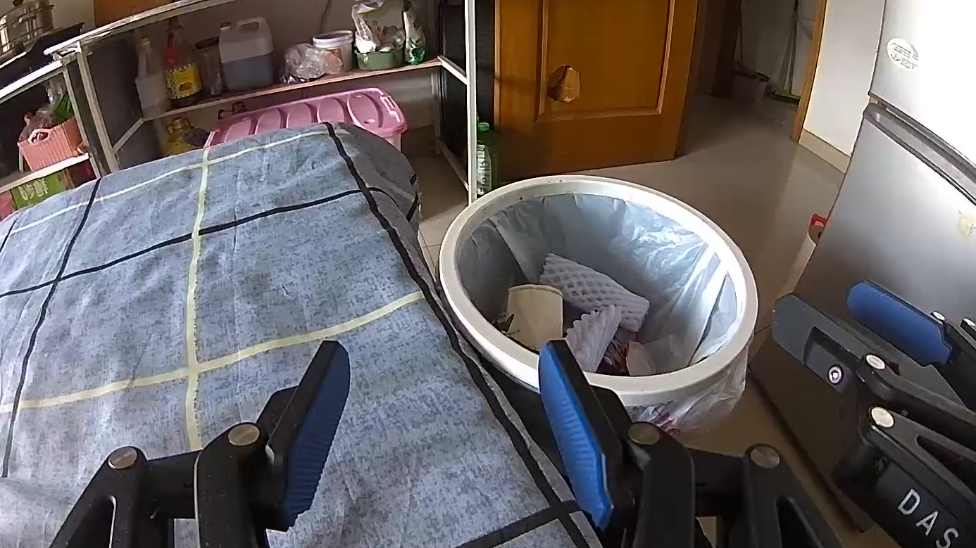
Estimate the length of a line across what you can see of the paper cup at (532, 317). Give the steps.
True span ≈ 4.8 cm
Edge pixels: (506, 314), (562, 321)
Apparent span = √((562 - 506)² + (321 - 314)²) = 56 px
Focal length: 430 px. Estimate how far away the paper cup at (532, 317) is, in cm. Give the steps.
Distance = focal length × true span / apparent span = 430 × 4.8 / 56 = 36.9 cm
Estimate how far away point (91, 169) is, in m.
0.993
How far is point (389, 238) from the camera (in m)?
0.321
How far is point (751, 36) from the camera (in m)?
2.292
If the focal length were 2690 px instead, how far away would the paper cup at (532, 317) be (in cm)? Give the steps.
Distance = focal length × true span / apparent span = 2690 × 4.8 / 56 = 230.6 cm
